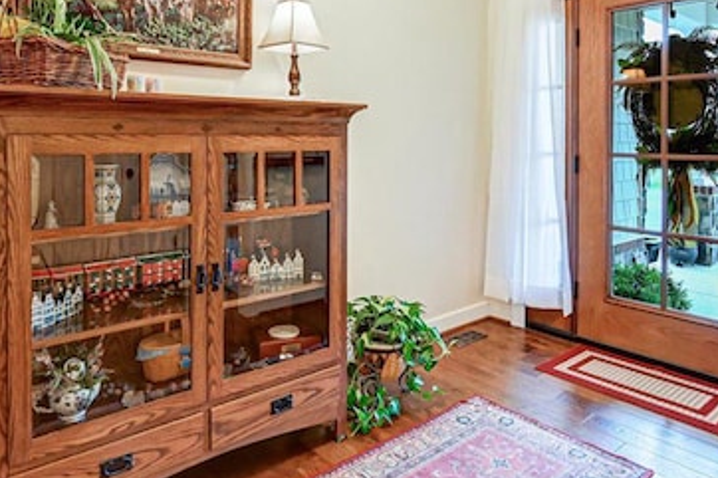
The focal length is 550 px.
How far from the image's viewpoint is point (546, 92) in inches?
132

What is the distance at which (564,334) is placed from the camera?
3.53 metres

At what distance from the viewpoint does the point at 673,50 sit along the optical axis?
293 cm

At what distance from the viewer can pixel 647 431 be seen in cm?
244

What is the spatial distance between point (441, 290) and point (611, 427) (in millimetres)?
1316

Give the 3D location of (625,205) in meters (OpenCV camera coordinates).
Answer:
(1.52, -0.20, 3.21)

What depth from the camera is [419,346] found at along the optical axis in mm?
2622

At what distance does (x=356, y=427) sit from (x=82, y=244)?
52.8 inches

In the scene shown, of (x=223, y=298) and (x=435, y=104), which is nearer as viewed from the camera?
(x=223, y=298)

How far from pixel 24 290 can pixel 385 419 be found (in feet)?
5.06

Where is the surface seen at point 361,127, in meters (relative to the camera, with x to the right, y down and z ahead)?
(0.01, -0.61, 2.99)

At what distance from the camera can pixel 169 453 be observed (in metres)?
1.83

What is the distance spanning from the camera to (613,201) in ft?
10.7

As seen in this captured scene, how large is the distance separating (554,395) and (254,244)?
5.52 ft

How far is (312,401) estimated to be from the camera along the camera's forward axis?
2.21 meters

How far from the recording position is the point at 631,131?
3136 millimetres

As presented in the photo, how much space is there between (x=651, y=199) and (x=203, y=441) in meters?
2.62

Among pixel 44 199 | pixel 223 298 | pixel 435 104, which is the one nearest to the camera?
pixel 44 199

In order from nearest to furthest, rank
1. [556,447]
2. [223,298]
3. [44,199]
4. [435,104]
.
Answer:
[44,199] < [223,298] < [556,447] < [435,104]

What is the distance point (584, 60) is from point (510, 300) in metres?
1.54

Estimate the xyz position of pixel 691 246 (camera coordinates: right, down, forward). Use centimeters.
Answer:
(175, 3, 297)

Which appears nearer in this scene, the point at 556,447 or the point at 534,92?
the point at 556,447

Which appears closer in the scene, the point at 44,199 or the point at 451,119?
the point at 44,199
